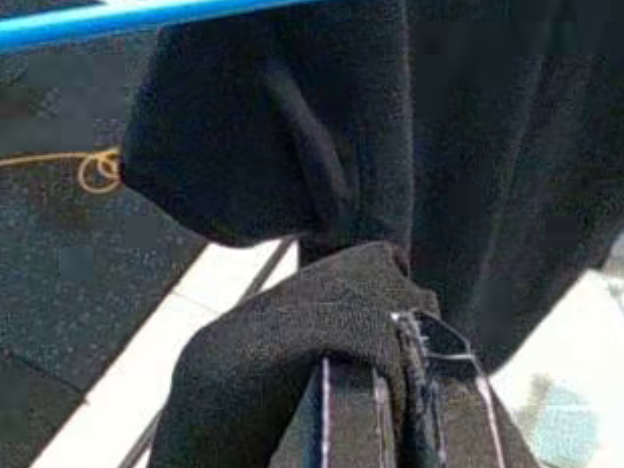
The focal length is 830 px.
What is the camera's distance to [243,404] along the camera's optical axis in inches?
3.68

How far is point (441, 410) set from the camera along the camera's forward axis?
0.259ft

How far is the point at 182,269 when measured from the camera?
107.5 centimetres

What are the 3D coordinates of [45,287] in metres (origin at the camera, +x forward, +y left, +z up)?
(1.040, 0.337, -0.068)

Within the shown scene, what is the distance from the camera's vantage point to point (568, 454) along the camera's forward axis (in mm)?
995

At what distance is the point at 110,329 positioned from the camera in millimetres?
1008

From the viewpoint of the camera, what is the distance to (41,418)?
3.033 feet

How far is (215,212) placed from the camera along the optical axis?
402 mm

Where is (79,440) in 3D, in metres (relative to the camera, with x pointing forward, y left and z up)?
(0.917, 0.260, -0.232)

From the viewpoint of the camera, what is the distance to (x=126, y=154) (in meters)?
0.40

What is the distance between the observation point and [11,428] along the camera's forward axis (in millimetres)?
914

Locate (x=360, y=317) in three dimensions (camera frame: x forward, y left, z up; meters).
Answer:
(0.093, -0.005, -0.010)
